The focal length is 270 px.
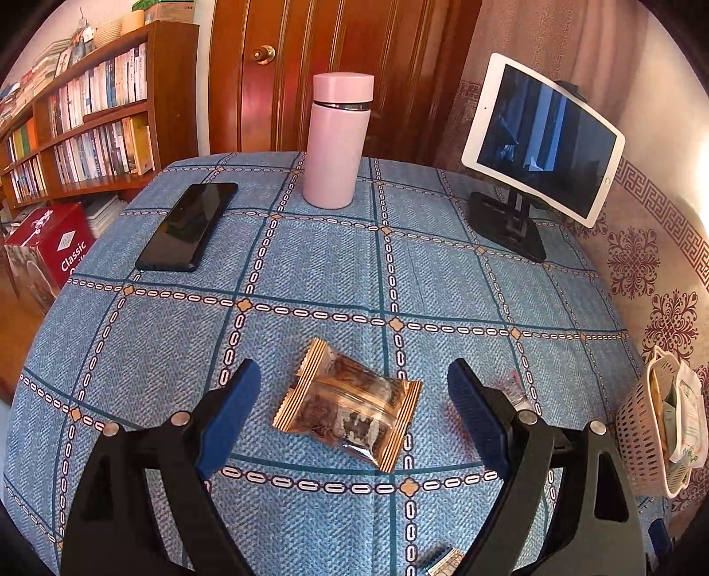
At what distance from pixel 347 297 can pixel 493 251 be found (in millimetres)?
220

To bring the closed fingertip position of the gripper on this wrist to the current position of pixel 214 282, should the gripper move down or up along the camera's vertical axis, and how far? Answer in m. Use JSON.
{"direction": "up", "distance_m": 0.042}

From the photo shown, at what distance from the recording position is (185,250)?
0.763ft

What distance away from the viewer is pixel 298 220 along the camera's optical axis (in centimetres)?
29.2

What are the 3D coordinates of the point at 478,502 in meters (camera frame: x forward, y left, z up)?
(0.129, -0.086, -0.145)

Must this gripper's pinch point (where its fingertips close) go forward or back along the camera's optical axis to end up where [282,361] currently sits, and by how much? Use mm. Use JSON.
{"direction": "forward", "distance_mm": 55}

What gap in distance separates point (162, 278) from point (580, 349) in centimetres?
45.5

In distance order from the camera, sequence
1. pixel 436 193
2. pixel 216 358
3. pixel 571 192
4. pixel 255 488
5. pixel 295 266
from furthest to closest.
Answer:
pixel 436 193 > pixel 571 192 > pixel 295 266 > pixel 216 358 > pixel 255 488

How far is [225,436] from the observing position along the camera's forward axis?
0.235 ft

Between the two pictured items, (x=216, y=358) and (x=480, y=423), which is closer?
(x=480, y=423)

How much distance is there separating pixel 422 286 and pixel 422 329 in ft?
0.166

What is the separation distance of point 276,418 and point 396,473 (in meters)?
0.083

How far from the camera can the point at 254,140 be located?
81.5 cm

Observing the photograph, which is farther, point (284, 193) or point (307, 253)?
point (284, 193)

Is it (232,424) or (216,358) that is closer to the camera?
(232,424)

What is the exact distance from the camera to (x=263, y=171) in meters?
0.373

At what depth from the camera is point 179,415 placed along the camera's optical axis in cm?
6.6

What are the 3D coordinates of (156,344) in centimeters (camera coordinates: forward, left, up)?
(17.0, 15.3, -4.3)

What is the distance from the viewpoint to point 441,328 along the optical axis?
0.227m

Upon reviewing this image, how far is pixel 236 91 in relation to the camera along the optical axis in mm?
677

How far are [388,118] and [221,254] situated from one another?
0.778 metres

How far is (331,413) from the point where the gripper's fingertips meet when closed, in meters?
0.045

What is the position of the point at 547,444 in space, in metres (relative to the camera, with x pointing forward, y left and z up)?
(0.053, -0.056, -0.044)

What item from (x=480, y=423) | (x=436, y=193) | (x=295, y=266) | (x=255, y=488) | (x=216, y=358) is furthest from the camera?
(x=436, y=193)

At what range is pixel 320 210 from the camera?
0.321 m

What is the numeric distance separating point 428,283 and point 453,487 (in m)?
0.185

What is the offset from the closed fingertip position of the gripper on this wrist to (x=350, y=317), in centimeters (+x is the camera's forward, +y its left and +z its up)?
(8.9, 0.1, 1.3)
